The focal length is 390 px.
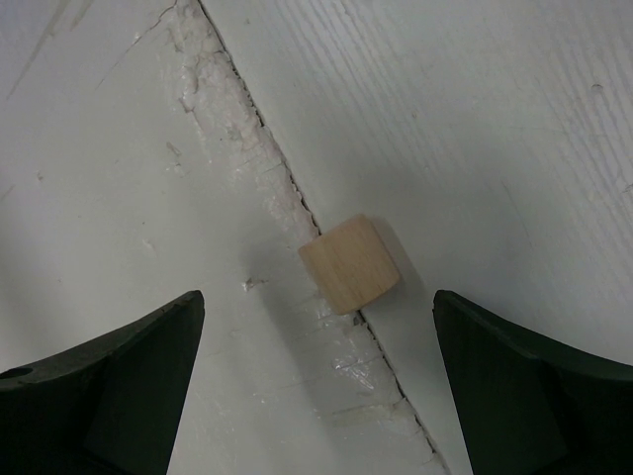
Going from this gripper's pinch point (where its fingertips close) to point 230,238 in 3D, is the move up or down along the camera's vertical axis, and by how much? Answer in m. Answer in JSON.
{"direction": "up", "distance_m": 0.020}

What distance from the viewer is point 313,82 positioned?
145 mm

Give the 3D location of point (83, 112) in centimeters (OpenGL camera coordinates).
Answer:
(-12.1, 6.6, -19.3)

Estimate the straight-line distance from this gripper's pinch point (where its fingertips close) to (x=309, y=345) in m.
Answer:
0.04

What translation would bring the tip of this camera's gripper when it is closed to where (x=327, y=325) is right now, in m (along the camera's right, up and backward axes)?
(0.003, -0.017, -0.016)

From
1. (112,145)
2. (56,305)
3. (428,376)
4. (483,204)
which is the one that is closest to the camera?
(483,204)

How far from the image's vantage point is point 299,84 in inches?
5.81

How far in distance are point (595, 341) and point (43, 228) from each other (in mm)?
280

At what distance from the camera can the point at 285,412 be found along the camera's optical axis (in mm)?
184

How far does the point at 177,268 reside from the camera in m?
0.19

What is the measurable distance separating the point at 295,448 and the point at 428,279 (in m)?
0.11

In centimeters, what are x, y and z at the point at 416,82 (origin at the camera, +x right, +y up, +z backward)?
(3.2, 5.5, -13.2)

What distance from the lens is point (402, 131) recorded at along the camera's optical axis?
0.14 m

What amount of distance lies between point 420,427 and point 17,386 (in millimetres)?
142

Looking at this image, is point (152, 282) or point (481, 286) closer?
point (481, 286)

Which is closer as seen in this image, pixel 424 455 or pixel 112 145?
pixel 424 455

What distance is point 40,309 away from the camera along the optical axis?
0.815 feet

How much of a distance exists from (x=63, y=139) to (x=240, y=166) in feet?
0.37

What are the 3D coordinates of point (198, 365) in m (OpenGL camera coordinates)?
(-0.065, -0.063, -0.200)

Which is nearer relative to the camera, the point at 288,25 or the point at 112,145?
the point at 288,25

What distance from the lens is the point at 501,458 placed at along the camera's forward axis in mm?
94

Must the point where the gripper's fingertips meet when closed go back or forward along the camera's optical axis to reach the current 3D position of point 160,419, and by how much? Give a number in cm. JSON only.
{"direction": "back", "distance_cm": 4.1}

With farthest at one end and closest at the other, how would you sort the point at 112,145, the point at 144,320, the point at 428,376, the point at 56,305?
the point at 56,305 > the point at 112,145 > the point at 428,376 > the point at 144,320

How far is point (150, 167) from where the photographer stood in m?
0.18

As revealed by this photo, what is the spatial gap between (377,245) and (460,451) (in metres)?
0.09

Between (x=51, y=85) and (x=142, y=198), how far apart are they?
80 mm

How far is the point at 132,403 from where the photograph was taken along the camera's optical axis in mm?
93
